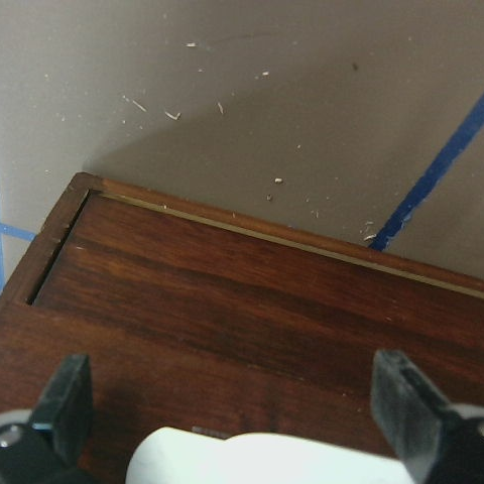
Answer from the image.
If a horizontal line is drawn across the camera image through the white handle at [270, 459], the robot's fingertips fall above it.
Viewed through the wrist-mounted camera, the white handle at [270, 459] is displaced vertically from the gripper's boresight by 2 in down.
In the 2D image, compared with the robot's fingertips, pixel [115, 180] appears higher.
